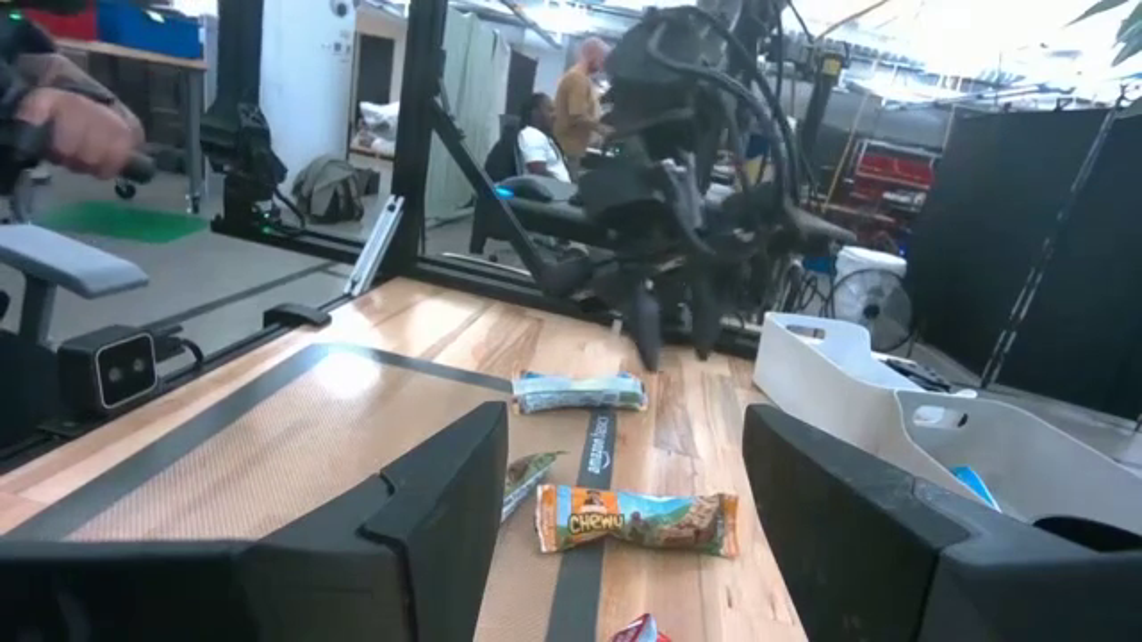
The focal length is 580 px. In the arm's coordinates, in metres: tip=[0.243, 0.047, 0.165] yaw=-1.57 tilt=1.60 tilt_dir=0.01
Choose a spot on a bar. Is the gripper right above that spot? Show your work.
Bar: at (636, 523)
Going straight down, the gripper lands: below the picture
Gap right in the picture ≈ 0.068 m
Gap up in the picture ≈ 0.199 m
Picture right, in the arm's axes = (cos(yaw), sin(yaw)) = (cos(-1.57), sin(-1.57)) = (0.001, -1.000)
Picture up, in the arm's axes = (-sin(yaw), cos(yaw)) = (1.000, 0.001)
Move = gap right × picture right + gap up × picture up = 0.068 × (0.001, -1.000) + 0.199 × (1.000, 0.001) = (0.199, -0.068) m
Target = tip + move = (0.243, 0.047) + (0.199, -0.068) = (0.442, -0.021) m
Length of the move = √(0.199² + (-0.068)²) = 0.210 m
Lined up (within 0.02 m)? 0.210 ≥ 0.02, so no
